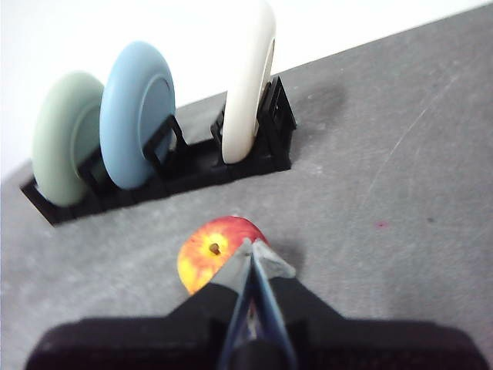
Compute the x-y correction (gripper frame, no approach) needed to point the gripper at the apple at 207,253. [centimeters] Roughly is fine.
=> left by 3 cm, then down by 7 cm
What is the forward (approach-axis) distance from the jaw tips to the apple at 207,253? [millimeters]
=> 103 mm
